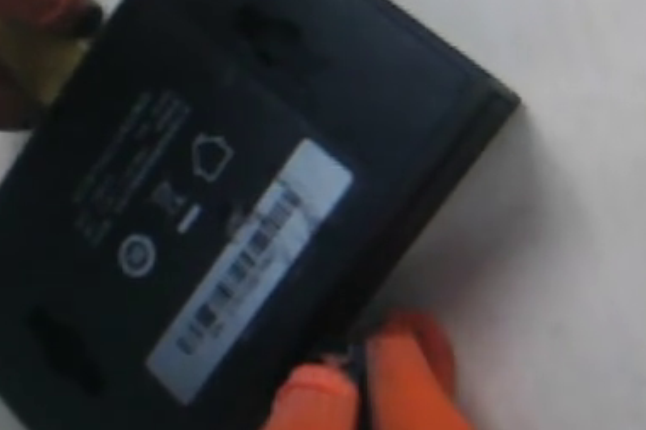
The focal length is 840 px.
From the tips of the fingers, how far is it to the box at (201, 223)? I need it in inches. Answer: 1.3 in
